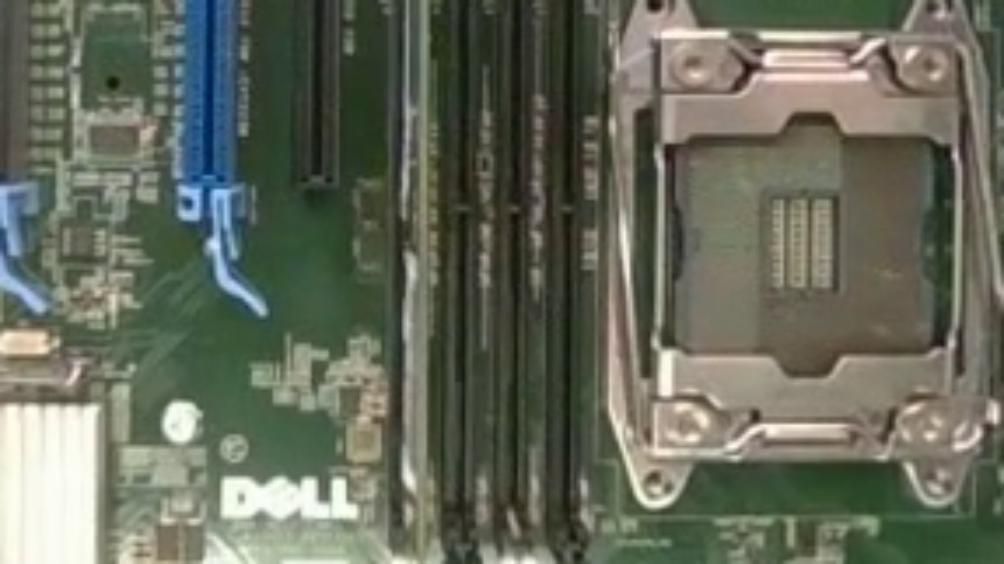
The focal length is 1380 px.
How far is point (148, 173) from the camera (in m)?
0.27
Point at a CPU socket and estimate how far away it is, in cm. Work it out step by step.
Position in the image: (795, 194)
Opposite edges: (795, 31), (800, 462)
Size in pixels = sqrt((800 - 795)^2 + (462 - 31)^2) = 431 px
Physical size: about 8.5 cm
Distance from the camera = focal length * physical size / size in pixels = 1380 * 8.5 / 431 = 27.2 cm
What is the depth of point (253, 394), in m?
0.27
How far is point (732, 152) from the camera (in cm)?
27.2
